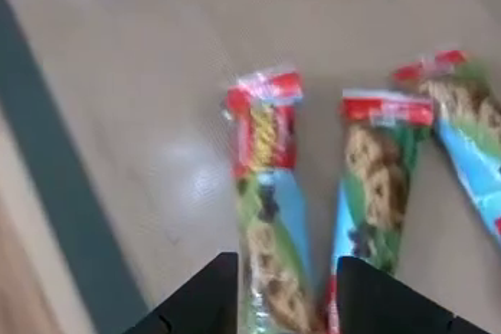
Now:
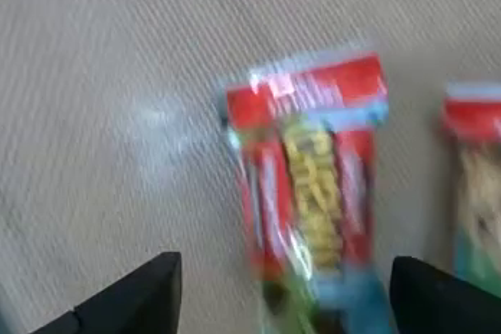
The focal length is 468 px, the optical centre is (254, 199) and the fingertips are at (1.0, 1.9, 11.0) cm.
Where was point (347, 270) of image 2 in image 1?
[276, 168]
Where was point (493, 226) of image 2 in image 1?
[357, 158]
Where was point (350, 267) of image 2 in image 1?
[278, 167]
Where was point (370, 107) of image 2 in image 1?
[293, 96]
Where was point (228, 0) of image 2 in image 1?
[221, 36]
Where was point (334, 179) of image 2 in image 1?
[273, 128]
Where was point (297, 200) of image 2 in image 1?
[255, 138]
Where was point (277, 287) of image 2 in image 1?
[243, 180]
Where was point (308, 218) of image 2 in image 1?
[260, 146]
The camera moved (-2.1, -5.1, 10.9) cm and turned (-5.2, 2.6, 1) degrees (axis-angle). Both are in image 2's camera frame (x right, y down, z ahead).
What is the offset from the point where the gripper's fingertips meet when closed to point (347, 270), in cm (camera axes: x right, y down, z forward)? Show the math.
Match in image 1: (276, 168)
Lens distortion: small
Without the rotation = (276, 168) rotated by (5.2, -2.6, -1) degrees = (254, 125)
Disparity in y = 125 − 270 = -145 px
Pixels from centre = 125 − 199 = -74 px
Depth = (focal length × move down − pixels from centre × move ahead) / disparity = (468 × (-5.1) − (-74) × 10.9) / (-145) = (-2386.8 − (-806.6)) / (-145) = -1580.2 / (-145) = 10.9 cm
Right of the camera = (x − centre x) × depth / focal length = (347 − 254) × 10.9 / 468 = 2.2 cm
Down from the camera = (y − centre y) × depth / focal length = (270 − 199) × 10.9 / 468 = 1.7 cm
From the fingertips = (right, down, depth) − fingertips = (2.2, 1.7, 10.9) − (1.0, 1.9, 11.0) = (1.2, -0.2, -0.1) cm
If I closed now, would that point be between the fingertips? yes
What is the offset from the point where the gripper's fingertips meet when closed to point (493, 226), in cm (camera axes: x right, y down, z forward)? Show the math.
Match in image 1: (357, 158)
Lens distortion: small
Without the rotation = (357, 158) rotated by (5.2, -2.6, -1) degrees = (335, 114)
Disparity in x = 335 − 493 = -158 px
Pixels from centre = 335 − 254 = 81 px
Depth = (focal length × move right − pixels from centre × move ahead) / disparity = (468 × (-2.1) − 81 × 10.9) / (-158) = (-982.8 − 882.9) / (-158) = -1865.7 / (-158) = 11.8 cm
Right of the camera = (x − centre x) × depth / focal length = (493 − 254) × 11.8 / 468 = 6.0 cm
Down from the camera = (y − centre y) × depth / focal length = (226 − 199) × 11.8 / 468 = 0.7 cm
From the fingertips = (right, down, depth) − fingertips = (6.0, 0.7, 11.8) − (1.0, 1.9, 11.0) = (5.0, -1.2, 0.8) cm
If I closed now, would that point be between the fingertips? no
